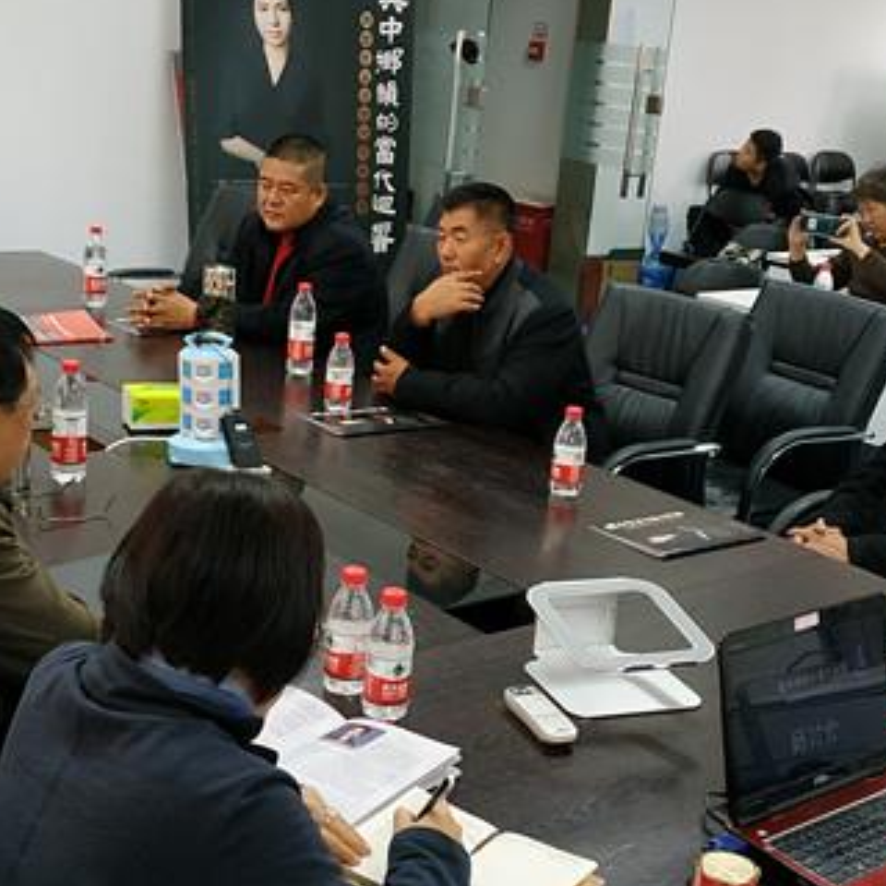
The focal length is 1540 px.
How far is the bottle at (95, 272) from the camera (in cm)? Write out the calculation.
Edge pixels: (93, 224), (97, 308)
Actual span ~ 24.5 cm
Span in pixels = sqrt((97 - 93)**2 + (308 - 224)**2) = 84 px
Distance = focal length * actual span / span in pixels = 1540 * 24.5 / 84 = 449.2 cm
